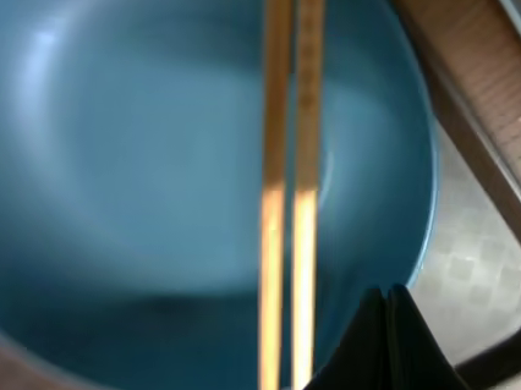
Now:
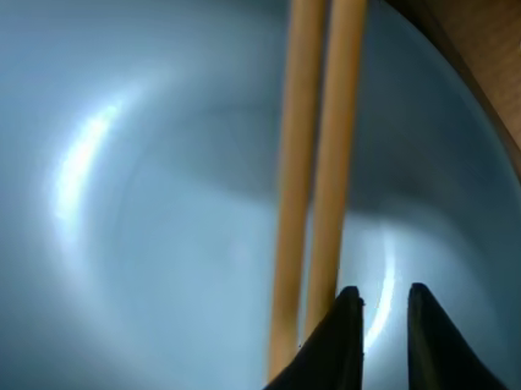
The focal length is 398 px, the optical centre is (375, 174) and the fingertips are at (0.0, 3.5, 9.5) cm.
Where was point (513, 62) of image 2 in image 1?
out of view
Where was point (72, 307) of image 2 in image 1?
[50, 209]
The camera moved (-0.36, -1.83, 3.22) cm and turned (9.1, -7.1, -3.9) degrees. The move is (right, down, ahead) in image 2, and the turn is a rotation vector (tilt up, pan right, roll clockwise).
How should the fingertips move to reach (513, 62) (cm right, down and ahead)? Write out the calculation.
Match in image 1: out of view, so can't triangulate
Estimated depth ≈ 13.5 cm
Right of the camera = (x - centre x) * depth / focal length = (513 - 375) * 13.5 / 398 = 4.7 cm
Down from the camera = (y - centre y) * depth / focal length = (62 - 174) * 13.5 / 398 = -3.8 cm
Offset = (right, down, depth) - fingertips = (4.7, -3.8, 13.5) - (0.0, 3.5, 9.5) = (4.7, -7.3, 4.0) cm
Would closing now pinch that exact spot? no
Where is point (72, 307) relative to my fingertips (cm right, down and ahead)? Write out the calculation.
Match in image 1: (50, 209)
Lens distortion: small
With the camera's turn undone = (50, 209) rotated by (-9.1, 7.1, 3.9) degrees = (116, 249)
Parallax in y = 249 - 307 = -58 px
Pixels from centre = 249 - 174 = 75 px
Depth = (focal length * move down - pixels from centre * move ahead) / parallax = (398 * (-1.83) - 75 * 3.22) / (-58) = (-728.34 - 241.5) / (-58) = -969.84 / (-58) = 16.7 cm
Right of the camera ≈ -12.9 cm
Down from the camera ≈ 5.7 cm
Offset = (right, down, depth) - fingertips = (-12.9, 5.7, 16.7) - (0.0, 3.5, 9.5) = (-12.9, 2.2, 7.2) cm
Would closing now pinch that exact spot? no
